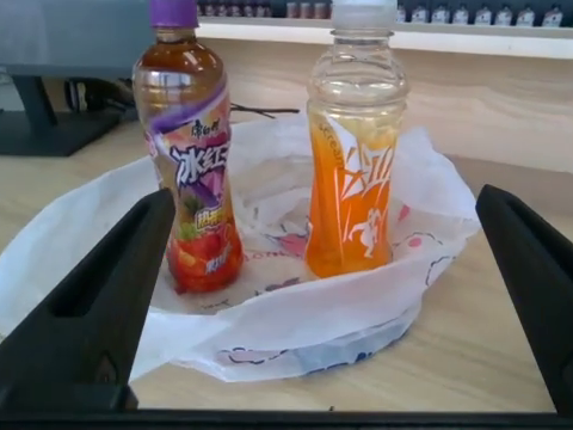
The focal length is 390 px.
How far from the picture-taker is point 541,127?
0.514 m

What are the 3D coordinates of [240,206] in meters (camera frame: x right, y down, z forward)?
(-0.048, -0.009, 0.417)

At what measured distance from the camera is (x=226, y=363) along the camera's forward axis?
25.2cm

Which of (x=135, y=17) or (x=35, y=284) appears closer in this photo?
(x=35, y=284)

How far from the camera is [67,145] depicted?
2.110ft

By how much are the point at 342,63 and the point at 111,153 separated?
502 mm

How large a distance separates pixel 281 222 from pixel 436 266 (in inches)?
6.84

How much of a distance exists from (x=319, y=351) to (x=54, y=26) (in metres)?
0.619

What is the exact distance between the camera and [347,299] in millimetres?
262

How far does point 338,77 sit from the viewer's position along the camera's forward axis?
0.242 meters

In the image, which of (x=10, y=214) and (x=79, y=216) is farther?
(x=10, y=214)

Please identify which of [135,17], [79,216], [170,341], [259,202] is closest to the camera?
[170,341]

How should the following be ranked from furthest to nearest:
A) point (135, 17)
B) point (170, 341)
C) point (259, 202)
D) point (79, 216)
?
1. point (135, 17)
2. point (259, 202)
3. point (79, 216)
4. point (170, 341)

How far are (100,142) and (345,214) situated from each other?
538 millimetres

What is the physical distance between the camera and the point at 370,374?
0.862 feet

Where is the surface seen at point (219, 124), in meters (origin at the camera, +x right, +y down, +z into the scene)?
(-0.046, -0.062, 0.269)

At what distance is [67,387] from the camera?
0.062 meters

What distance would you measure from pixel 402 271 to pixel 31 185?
52.5cm

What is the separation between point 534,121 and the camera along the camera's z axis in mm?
514

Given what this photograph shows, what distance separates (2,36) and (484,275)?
0.738 meters

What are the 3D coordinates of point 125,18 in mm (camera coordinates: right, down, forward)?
(-230, -283, 565)

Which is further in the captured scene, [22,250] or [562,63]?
[562,63]

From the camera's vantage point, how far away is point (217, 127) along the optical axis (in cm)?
26.9
